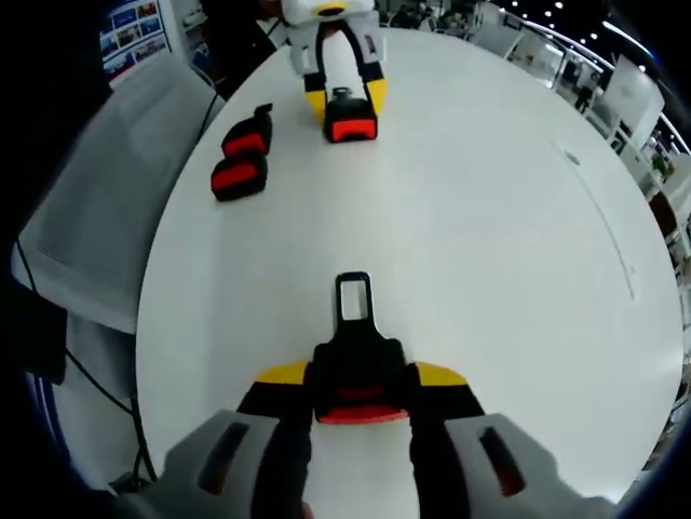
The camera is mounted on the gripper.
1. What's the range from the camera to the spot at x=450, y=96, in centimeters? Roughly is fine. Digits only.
27
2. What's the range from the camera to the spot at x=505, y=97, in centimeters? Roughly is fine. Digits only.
30
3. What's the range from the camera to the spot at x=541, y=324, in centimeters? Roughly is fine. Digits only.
12
